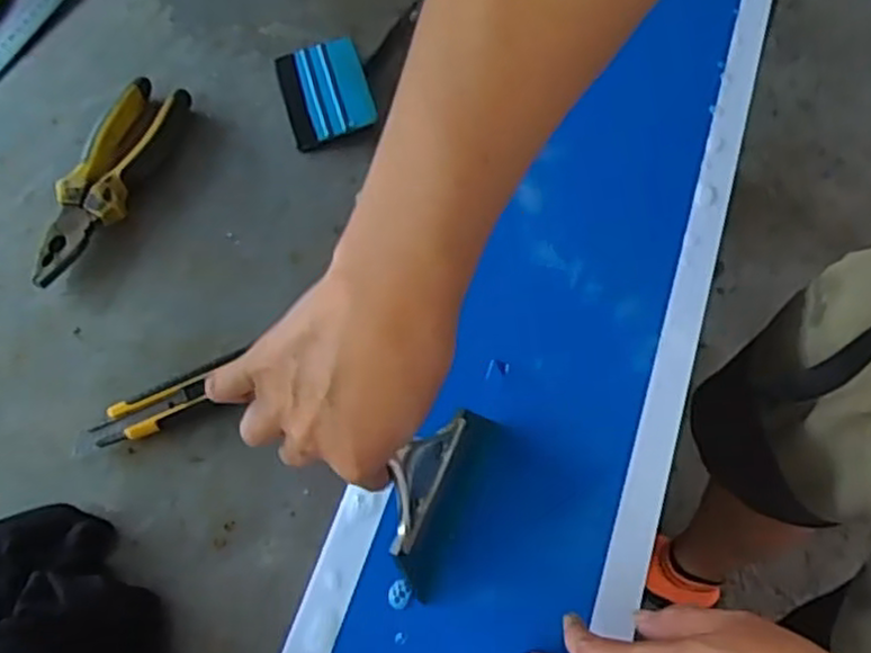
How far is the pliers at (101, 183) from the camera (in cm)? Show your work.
Edge pixels: (178, 89), (38, 287)
Physical size across the line of sight ≈ 18.6 cm
Size in the image = √((178 − 38)² + (287 − 89)²) = 242 px
Focal length ≈ 790 px
Depth = focal length × physical size ÷ size in the image = 790 × 18.6 ÷ 242 = 60.7 cm
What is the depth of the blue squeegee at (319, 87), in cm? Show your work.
Edge pixels: (309, 45), (340, 138)
Physical size across the line of sight ≈ 8.2 cm
Size in the image = √((340 − 309)² + (138 − 45)²) = 98 px
Depth = focal length × physical size ÷ size in the image = 790 × 8.2 ÷ 98 = 66.1 cm
